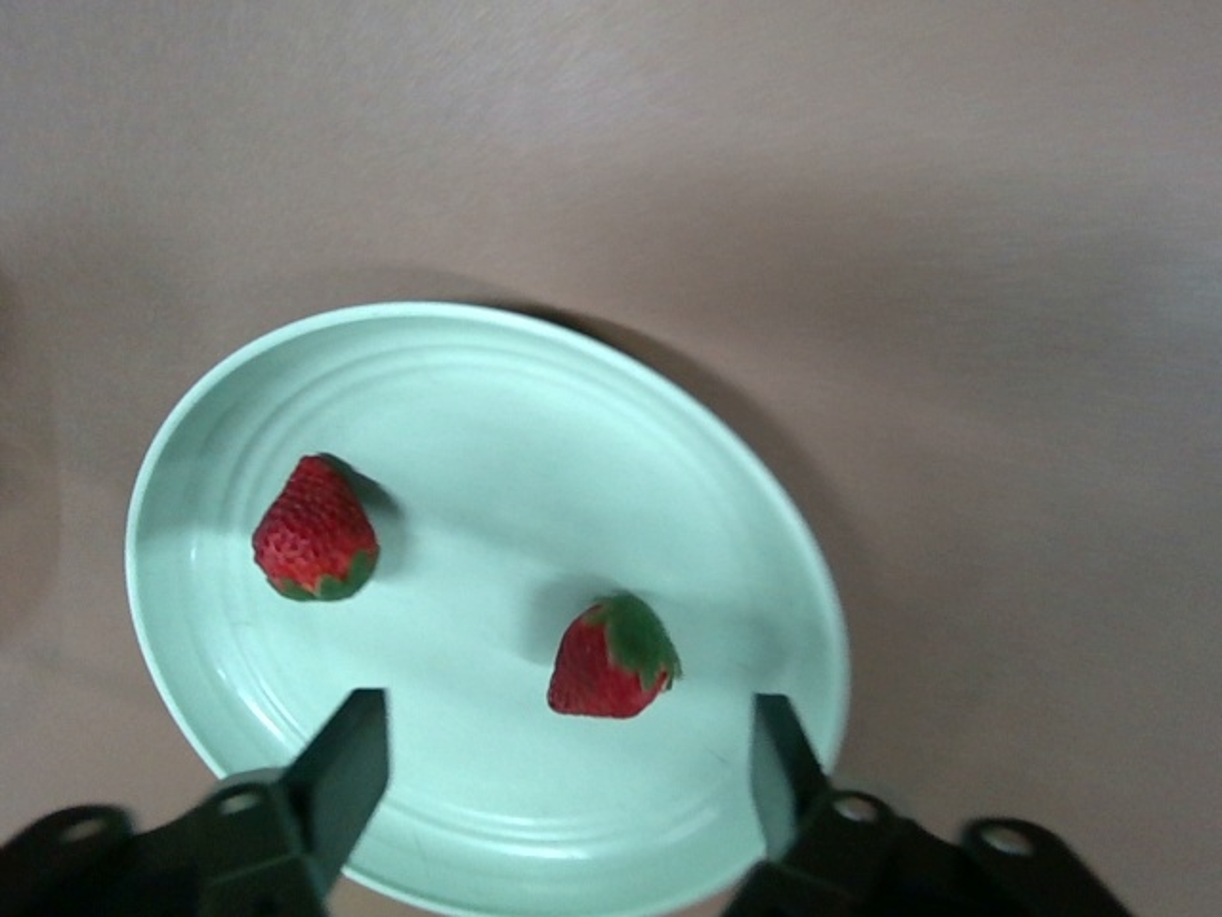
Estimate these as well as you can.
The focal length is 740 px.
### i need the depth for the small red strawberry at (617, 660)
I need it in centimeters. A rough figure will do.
19 centimeters

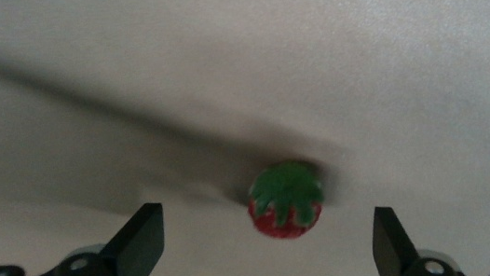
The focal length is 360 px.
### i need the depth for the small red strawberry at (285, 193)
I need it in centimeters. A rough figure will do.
14 centimeters

